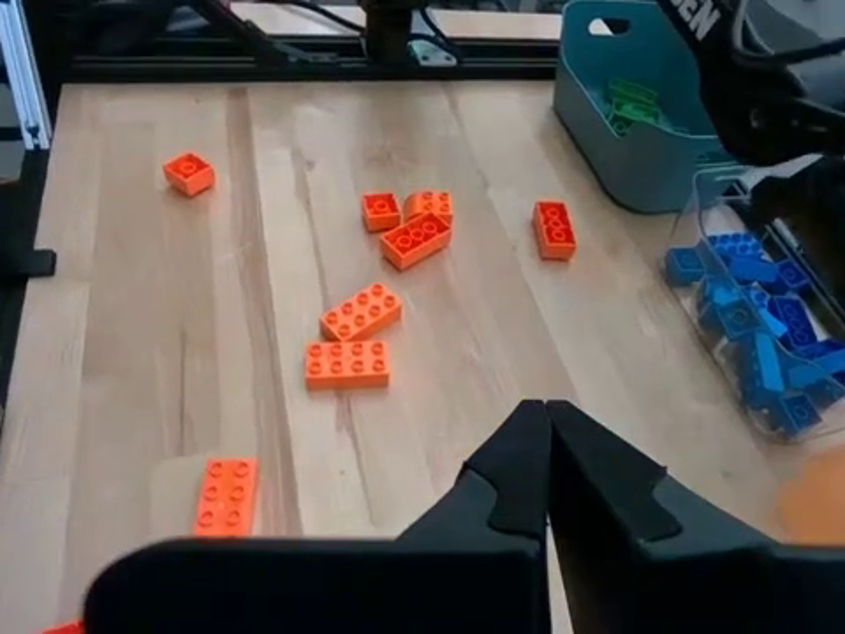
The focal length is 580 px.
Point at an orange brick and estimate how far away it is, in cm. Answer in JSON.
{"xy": [345, 367], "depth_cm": 44.8}
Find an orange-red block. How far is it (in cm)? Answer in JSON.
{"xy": [550, 213], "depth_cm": 59.5}
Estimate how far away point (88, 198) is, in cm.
52.1
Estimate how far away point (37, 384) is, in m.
0.411
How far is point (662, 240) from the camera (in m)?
0.634
